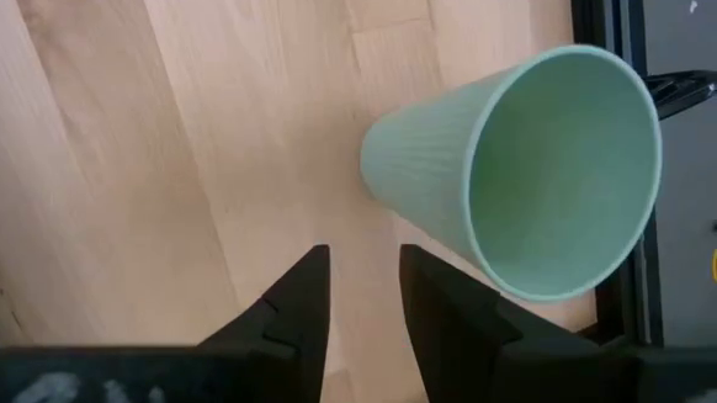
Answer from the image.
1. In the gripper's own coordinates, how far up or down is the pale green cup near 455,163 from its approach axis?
2.5 cm up
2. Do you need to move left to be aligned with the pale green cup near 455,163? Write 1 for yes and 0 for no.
0
